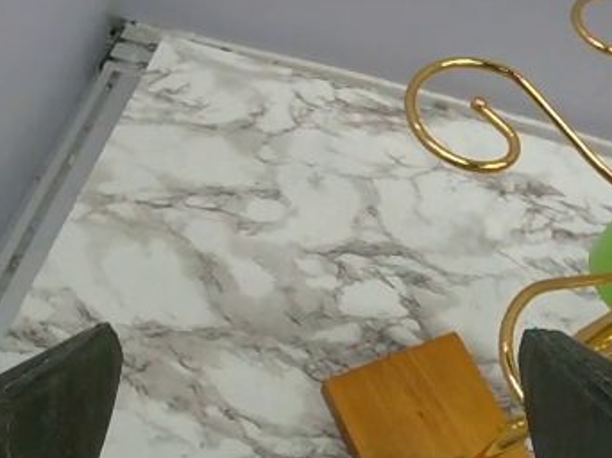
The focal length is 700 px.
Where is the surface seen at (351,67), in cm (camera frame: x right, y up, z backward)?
(5.0, 17.3, -76.0)

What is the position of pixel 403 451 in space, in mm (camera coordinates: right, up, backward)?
(71, -162, -500)

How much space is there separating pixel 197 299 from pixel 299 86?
271 millimetres

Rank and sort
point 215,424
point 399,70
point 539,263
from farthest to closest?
point 399,70
point 539,263
point 215,424

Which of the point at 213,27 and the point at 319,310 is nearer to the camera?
the point at 319,310

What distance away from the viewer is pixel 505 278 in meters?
0.626

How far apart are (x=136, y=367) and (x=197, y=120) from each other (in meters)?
0.259

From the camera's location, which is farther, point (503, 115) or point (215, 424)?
point (503, 115)

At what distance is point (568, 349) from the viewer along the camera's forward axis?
12.3cm

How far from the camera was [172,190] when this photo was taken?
633mm

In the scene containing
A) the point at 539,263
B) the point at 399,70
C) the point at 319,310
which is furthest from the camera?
the point at 399,70

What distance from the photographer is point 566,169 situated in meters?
0.719

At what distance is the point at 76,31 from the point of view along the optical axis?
698 millimetres

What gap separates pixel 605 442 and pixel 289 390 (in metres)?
0.452

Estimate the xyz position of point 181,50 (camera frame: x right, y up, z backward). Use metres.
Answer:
(-0.127, 0.183, -0.739)

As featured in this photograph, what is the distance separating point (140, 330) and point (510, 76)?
0.376 meters

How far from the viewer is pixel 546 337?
0.433ft

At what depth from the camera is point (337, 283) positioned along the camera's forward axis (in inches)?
23.61

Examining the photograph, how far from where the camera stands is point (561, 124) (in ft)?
0.880

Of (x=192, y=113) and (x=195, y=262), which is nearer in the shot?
(x=195, y=262)

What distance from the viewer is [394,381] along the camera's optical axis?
530mm

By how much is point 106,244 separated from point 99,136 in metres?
0.126
